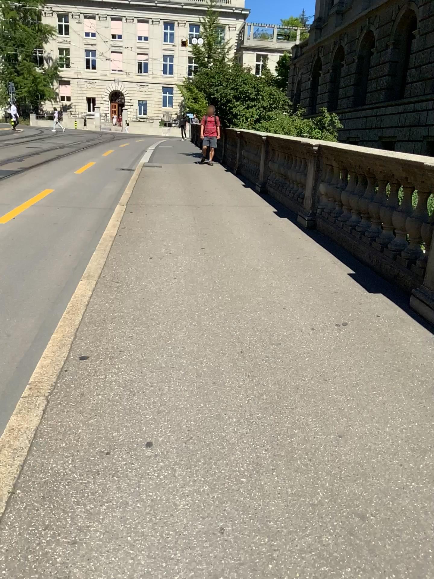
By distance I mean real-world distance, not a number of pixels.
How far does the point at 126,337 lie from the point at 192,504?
149 cm

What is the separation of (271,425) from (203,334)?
1037 mm

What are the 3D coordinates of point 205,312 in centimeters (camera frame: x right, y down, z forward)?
(-9, 18, 355)

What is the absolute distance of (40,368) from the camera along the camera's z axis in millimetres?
2691

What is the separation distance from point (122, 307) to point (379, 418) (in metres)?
2.00

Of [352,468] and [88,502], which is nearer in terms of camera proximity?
[88,502]

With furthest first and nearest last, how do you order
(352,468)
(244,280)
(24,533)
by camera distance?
(244,280) > (352,468) > (24,533)

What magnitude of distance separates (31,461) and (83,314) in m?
1.55

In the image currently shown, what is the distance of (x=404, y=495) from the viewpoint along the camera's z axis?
1.86 meters

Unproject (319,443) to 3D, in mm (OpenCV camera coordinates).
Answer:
(451, 695, 2154)

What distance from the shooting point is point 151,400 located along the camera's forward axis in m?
2.44

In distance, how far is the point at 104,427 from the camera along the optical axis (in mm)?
2213

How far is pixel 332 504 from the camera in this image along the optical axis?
5.96 feet

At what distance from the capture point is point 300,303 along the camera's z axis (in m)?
3.78

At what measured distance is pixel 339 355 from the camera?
2.95 m

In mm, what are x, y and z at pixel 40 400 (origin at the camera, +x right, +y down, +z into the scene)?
(-892, 566, 2422)

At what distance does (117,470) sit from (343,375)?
4.51ft

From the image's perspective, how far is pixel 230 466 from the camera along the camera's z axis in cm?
201

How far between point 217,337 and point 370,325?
3.59 ft

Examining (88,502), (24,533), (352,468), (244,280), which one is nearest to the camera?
(24,533)

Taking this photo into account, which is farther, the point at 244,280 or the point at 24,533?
the point at 244,280

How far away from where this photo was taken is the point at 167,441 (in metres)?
2.14
